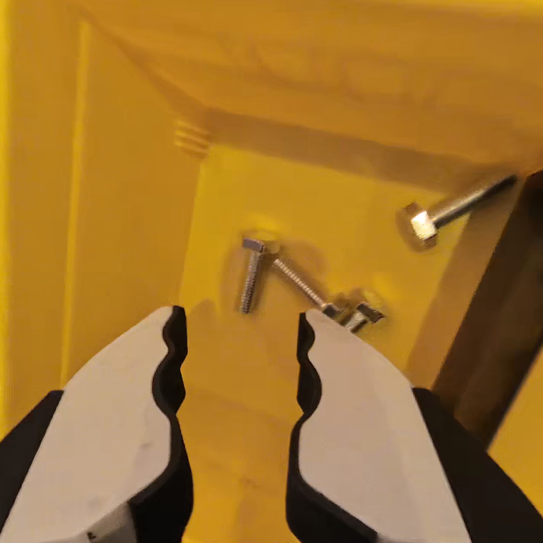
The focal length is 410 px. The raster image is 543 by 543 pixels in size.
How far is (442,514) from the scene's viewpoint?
6.3cm

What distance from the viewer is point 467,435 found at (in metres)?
0.079

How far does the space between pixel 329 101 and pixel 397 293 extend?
83 millimetres

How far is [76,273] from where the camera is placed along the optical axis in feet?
0.449

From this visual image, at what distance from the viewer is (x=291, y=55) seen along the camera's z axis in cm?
11.5

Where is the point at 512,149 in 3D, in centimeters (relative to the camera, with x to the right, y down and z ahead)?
(7.4, -3.5, 14.1)

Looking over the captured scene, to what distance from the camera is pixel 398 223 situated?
0.179m

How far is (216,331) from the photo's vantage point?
0.207 metres

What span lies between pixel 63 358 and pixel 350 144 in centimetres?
14.0

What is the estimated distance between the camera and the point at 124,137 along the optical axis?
0.475 feet

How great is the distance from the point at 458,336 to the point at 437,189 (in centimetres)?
5.9

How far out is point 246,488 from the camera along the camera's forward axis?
208 millimetres

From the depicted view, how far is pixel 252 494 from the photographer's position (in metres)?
0.204

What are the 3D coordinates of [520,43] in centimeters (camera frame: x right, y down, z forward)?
(4.4, -3.9, 8.5)

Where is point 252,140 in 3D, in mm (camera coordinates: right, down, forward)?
(-10, -54, 190)
